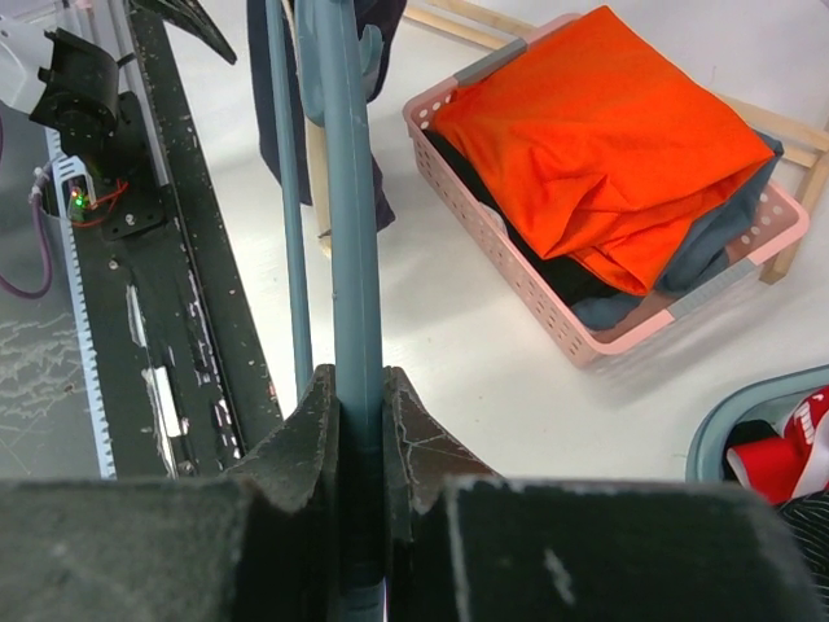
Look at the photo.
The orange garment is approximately 9 inches in width.
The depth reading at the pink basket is 18 inches.
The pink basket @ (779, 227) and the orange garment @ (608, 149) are 6 inches apart.
